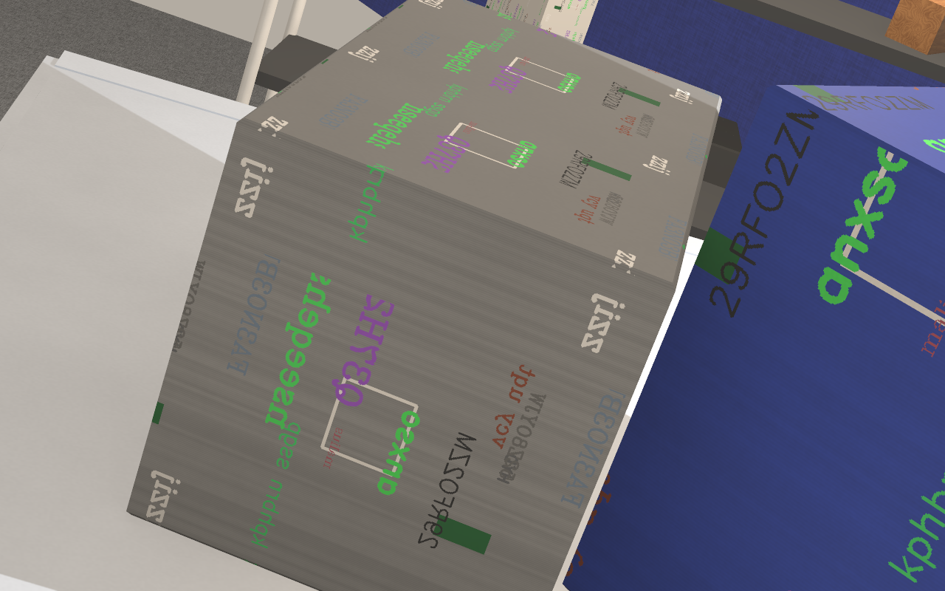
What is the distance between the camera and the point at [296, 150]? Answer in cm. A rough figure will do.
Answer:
24 cm
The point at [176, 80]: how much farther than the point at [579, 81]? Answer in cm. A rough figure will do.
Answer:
395 cm
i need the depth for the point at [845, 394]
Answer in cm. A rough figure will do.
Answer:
25 cm
